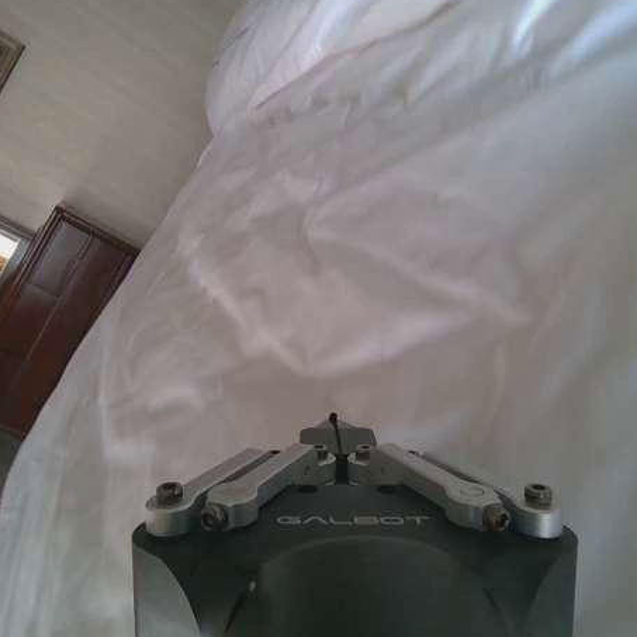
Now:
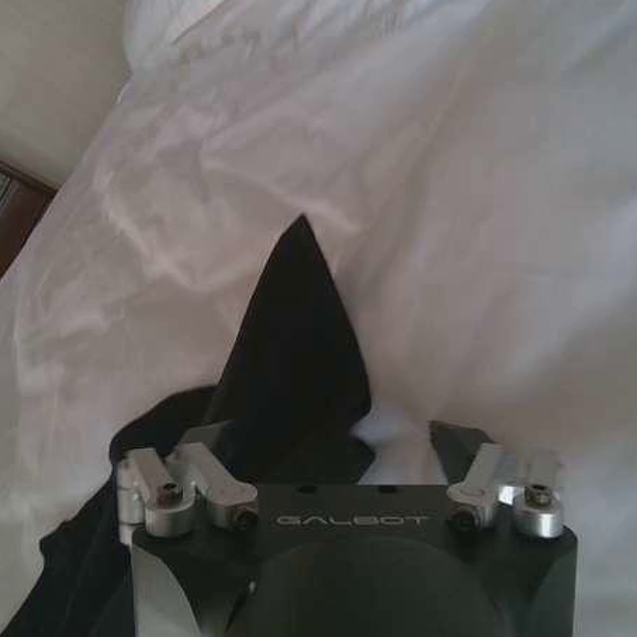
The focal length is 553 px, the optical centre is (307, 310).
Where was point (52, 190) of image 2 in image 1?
[134, 249]
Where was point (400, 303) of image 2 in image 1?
[614, 426]
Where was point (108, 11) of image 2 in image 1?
[187, 79]
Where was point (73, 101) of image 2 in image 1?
[152, 163]
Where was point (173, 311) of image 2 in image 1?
[282, 396]
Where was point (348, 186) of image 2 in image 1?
[501, 266]
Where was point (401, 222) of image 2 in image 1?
[597, 319]
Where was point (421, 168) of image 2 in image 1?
[615, 250]
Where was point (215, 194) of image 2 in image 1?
[326, 267]
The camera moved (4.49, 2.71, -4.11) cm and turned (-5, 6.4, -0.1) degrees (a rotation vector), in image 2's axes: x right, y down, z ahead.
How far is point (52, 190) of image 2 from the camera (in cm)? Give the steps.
Same point in image 1: (134, 249)
Lens distortion: small
With the camera's turn undone = (134, 249) rotated by (5, -6.4, 0.1) degrees = (61, 195)
Parallax in x = 61 − 52 = 9 px, too small to triangulate
Depth by eye ≈ 261.5 cm
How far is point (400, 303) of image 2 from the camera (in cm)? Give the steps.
Same point in image 1: (614, 426)
Lens distortion: small
With the camera's turn undone = (614, 426) rotated by (5, -6.4, 0.1) degrees = (534, 372)
Parallax in x = 534 − 400 = 134 px
Pixels from centre = 534 − 307 = 227 px
Depth = (focal length × move right − pixels from centre × move ahead) ÷ parallax = (553 × 4.49 − 227 × (-4.11)) ÷ 134 = (2482.97 − (-932.97)) ÷ 134 = 3415.94 ÷ 134 = 25.5 cm
